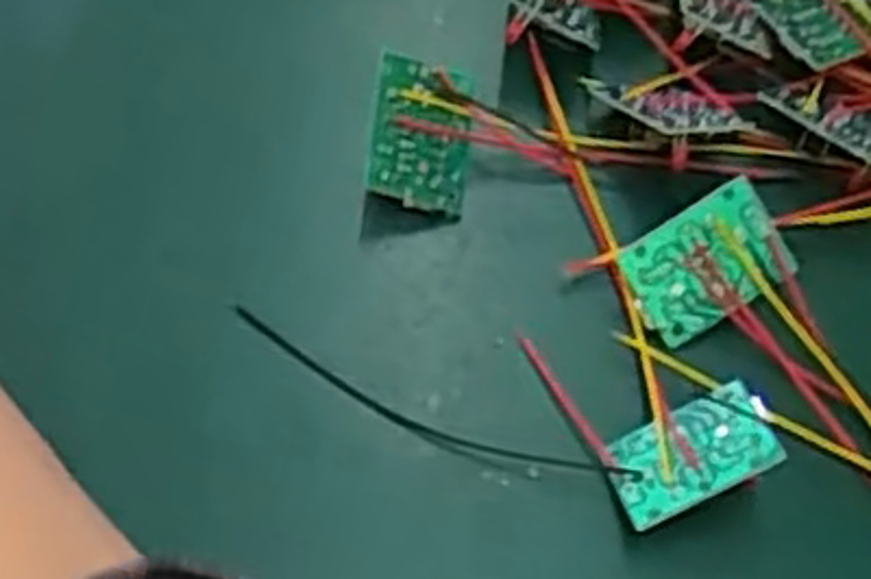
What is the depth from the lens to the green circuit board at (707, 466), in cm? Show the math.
Edge pixels: (612, 491), (769, 413)
Real span across the line of sight ≈ 3.8 cm
Apparent span = √((769 - 612)² + (491 - 413)²) = 175 px
Focal length ≈ 1410 px
Distance from the camera = focal length · real span / apparent span = 1410 · 3.8 / 175 = 30.6 cm
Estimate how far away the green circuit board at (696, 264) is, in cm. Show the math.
Edge pixels: (637, 308), (773, 221)
Real span across the line of sight ≈ 3.8 cm
Apparent span = √((773 - 637)² + (308 - 221)²) = 161 px
Distance from the camera = focal length · real span / apparent span = 1410 · 3.8 / 161 = 33.3 cm
